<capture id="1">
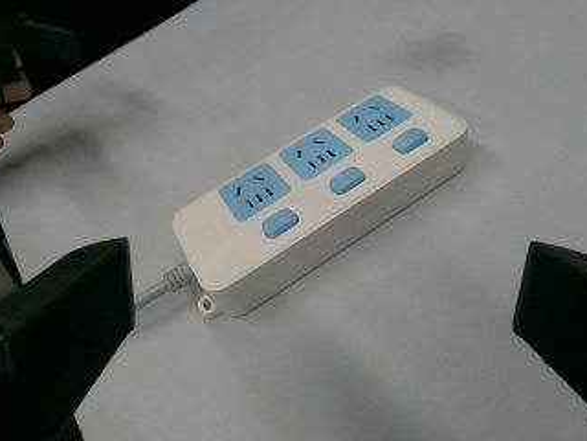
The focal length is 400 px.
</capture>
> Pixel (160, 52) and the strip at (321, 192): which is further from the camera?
Pixel (160, 52)
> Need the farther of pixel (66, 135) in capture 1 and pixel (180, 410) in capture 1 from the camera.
Pixel (66, 135) in capture 1
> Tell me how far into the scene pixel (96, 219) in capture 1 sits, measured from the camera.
~0.304 metres
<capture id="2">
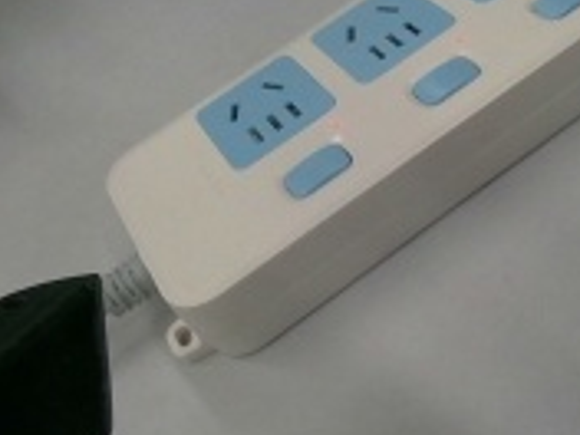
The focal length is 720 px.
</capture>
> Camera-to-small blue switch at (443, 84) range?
~0.188 metres
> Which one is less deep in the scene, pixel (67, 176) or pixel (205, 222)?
Pixel (205, 222)
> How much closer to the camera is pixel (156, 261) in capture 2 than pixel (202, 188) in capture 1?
0.100 metres
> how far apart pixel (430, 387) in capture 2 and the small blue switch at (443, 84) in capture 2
~0.079 metres
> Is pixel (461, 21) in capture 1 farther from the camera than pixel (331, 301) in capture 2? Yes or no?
Yes
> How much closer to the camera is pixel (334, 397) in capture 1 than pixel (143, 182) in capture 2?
0.041 metres
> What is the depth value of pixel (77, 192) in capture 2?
~0.274 metres
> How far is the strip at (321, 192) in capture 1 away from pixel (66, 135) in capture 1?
~0.341 metres
